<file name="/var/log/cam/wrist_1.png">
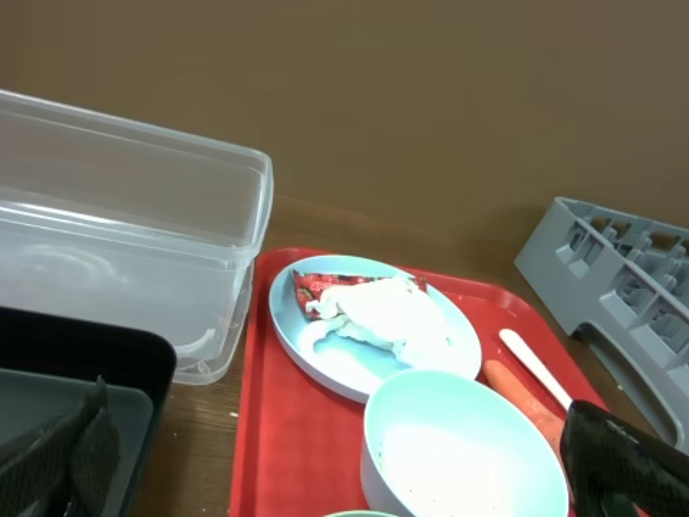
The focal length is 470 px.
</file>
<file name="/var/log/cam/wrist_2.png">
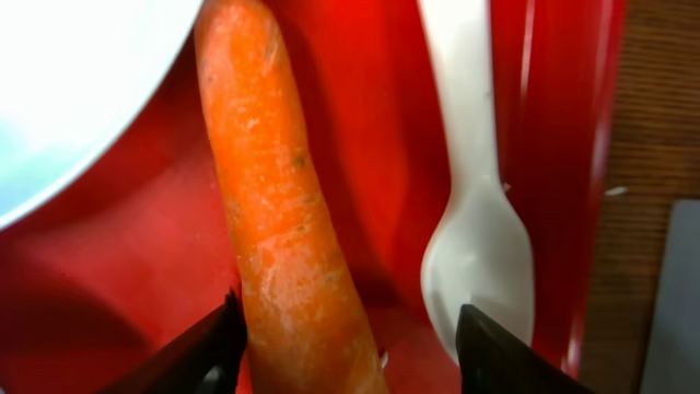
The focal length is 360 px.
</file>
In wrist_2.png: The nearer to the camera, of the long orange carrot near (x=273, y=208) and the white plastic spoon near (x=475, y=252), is the long orange carrot.
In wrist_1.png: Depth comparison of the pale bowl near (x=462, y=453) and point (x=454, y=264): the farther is point (x=454, y=264).
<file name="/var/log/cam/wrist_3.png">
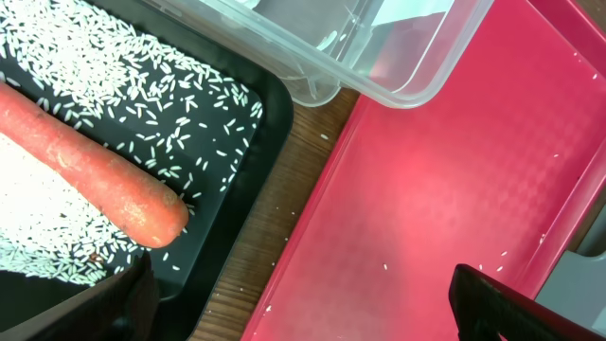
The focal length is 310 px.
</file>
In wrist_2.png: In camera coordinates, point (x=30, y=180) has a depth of 2.9 in.
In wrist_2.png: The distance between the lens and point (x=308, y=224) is 2.9 in.
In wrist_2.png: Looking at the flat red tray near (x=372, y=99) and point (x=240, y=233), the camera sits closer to point (x=240, y=233).
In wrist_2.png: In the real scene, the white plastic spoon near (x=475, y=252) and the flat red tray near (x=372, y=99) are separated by 1.9 in, point to point.
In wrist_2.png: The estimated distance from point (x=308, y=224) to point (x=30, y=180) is 2.3 in.
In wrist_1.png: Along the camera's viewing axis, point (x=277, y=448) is 11.1 in out.
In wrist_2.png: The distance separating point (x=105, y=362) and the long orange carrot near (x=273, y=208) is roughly 2.9 in.
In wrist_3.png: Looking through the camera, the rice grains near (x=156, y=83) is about 7.2 in away.
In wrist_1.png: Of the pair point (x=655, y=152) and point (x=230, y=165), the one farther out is point (x=655, y=152).
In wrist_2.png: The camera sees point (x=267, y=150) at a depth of 2.8 in.
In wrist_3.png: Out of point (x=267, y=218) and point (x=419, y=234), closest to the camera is point (x=267, y=218).
